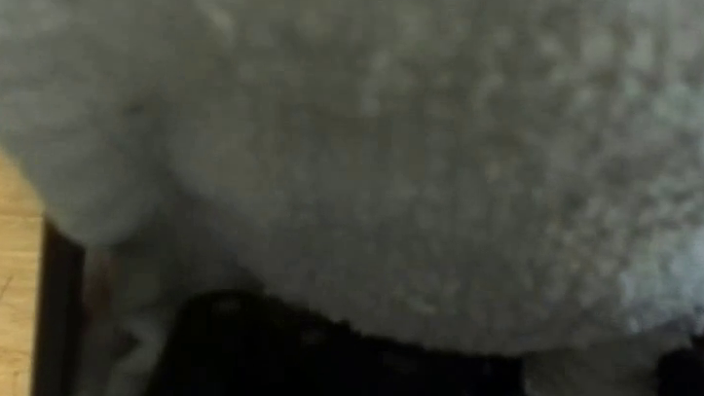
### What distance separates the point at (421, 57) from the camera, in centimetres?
It's about 9.7 centimetres away.

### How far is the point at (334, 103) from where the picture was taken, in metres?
Its depth is about 0.103 metres.

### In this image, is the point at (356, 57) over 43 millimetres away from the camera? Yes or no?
yes

